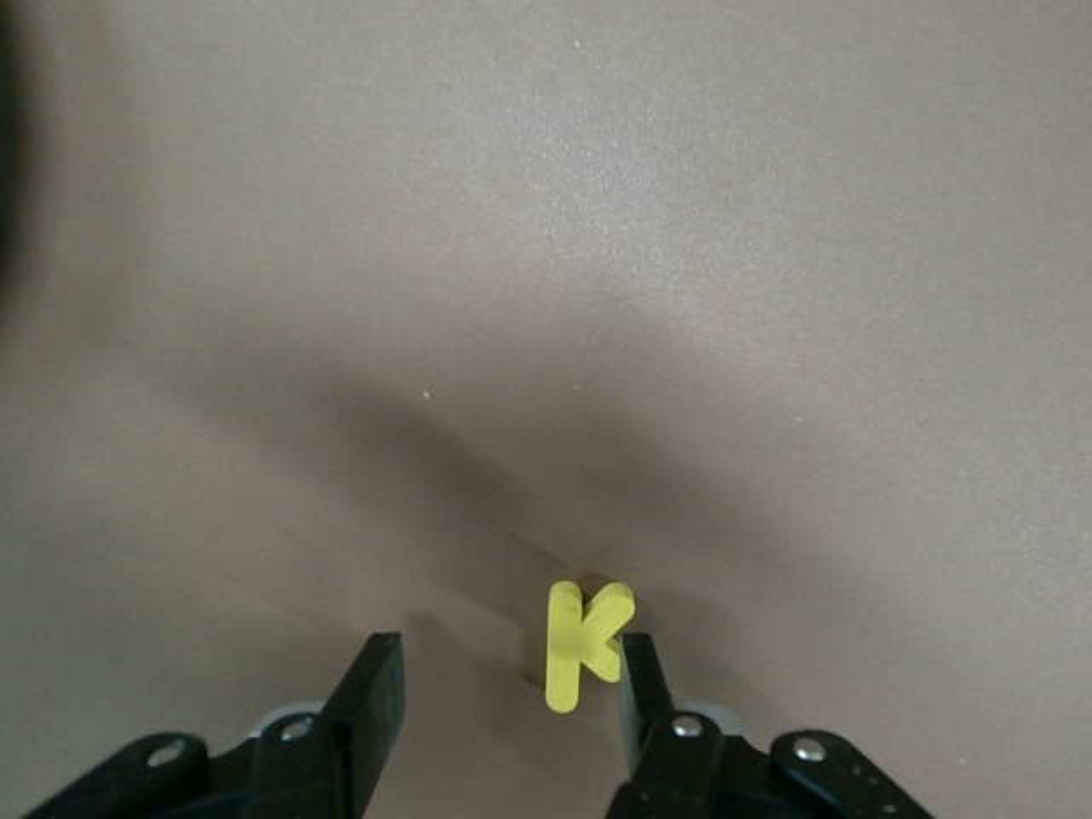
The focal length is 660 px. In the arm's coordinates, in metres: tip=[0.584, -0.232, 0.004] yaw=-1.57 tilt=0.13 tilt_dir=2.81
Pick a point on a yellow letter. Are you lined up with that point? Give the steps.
Yellow letter: at (582, 632)
Where the gripper would land: (515, 637)
Offset right in the picture ≈ 0.018 m
Offset up in the picture ≈ 0.005 m
Picture right, in the arm's axes = (cos(yaw), sin(yaw)) = (cos(-1.57), sin(-1.57)) = (0.001, -1.000)
Picture up, in the arm's axes = (-sin(yaw), cos(yaw)) = (1.000, 0.001)
Move = offset right × picture right + offset up × picture up = 0.018 × (0.001, -1.000) + 0.005 × (1.000, 0.001) = (0.005, -0.018) m
Goal = tip + move = (0.584, -0.232) + (0.005, -0.018) = (0.589, -0.250) m
Length of the move = √(0.005² + (-0.018)²) = 0.019 m
Lined up (within 0.02 m)? 0.019 < 0.02, so yes
